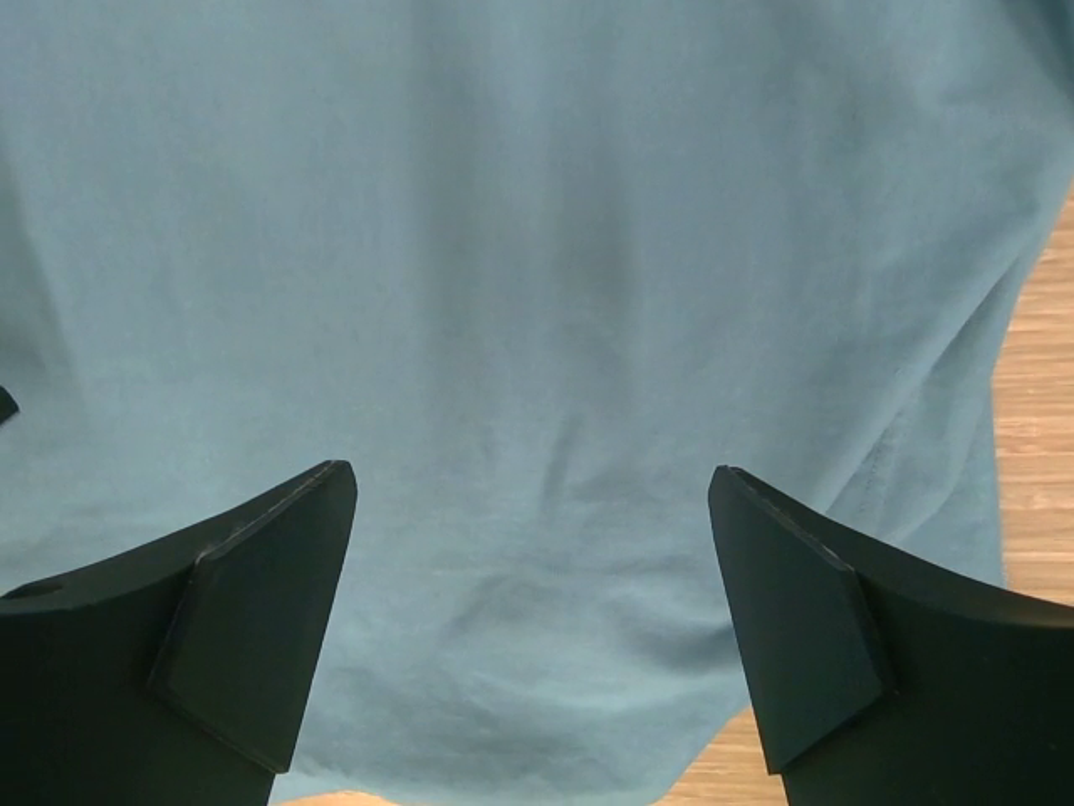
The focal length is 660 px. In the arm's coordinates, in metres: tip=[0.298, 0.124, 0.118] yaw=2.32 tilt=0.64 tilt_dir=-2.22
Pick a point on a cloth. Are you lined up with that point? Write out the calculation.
Cloth: at (554, 259)
Going straight down, the gripper lands at: (567, 382)
Error right in the image ~ -0.005 m
Error up in the image ~ 0.046 m
Image right, in the arm's axes = (cos(yaw), sin(yaw)) = (cos(2.32), sin(2.32)) = (-0.681, 0.732)
Image up, in the arm's axes = (-sin(yaw), cos(yaw)) = (-0.732, -0.681)
Move = error right * image right + error up * image up = -0.005 * (-0.681, 0.732) + 0.046 * (-0.732, -0.681) = (-0.030, -0.035) m
Target = tip + move = (0.298, 0.124) + (-0.030, -0.035) = (0.268, 0.089) m
Distance to move = sqrt((-0.030)**2 + (-0.035)**2) = 0.046 m
Lined up (within 0.02 m)? 0.046 >= 0.02, so no
